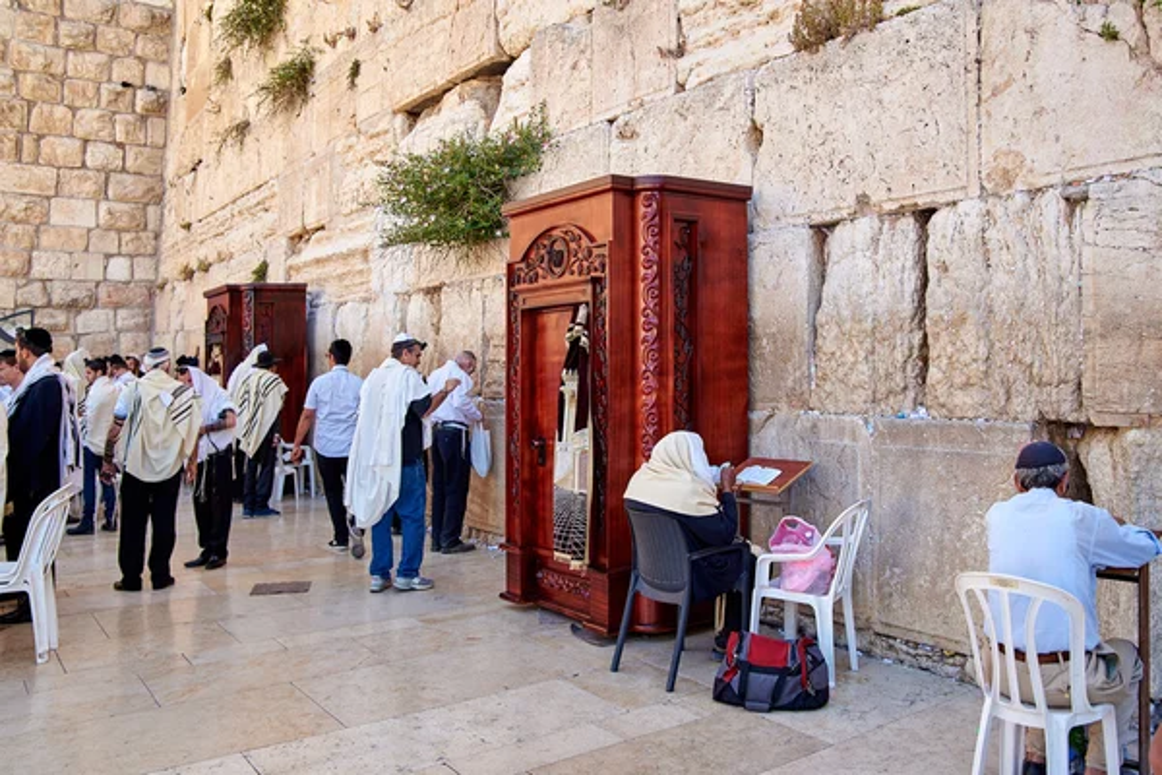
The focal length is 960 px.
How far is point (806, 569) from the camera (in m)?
4.14
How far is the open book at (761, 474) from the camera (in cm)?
455.1
